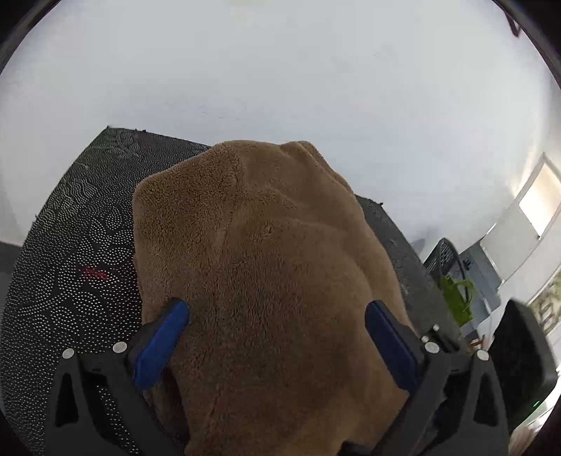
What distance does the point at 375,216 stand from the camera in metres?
0.542

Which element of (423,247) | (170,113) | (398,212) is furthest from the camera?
(423,247)

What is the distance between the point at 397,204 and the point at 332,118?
17.87 inches

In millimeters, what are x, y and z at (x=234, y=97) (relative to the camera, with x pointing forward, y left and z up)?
(315, 72, 246)

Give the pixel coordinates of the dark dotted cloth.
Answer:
[74, 246]

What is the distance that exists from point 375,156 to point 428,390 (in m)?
0.579

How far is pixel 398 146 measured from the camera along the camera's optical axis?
1.629ft

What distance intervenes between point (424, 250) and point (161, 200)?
1.372 metres

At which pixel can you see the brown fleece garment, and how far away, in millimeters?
(267, 274), 111 millimeters

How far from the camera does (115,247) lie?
5.91 inches

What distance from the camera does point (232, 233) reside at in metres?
0.121

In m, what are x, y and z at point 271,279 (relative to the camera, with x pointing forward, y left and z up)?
(0.110, 0.002, -0.021)

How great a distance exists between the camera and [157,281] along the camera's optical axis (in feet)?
0.342

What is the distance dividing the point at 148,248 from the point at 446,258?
130.7 cm

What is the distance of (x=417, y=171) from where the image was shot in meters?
0.588

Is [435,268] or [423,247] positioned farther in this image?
[423,247]

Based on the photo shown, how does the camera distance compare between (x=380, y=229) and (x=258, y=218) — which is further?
(x=380, y=229)

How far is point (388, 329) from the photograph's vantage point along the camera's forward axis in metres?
0.080

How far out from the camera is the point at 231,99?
0.316m
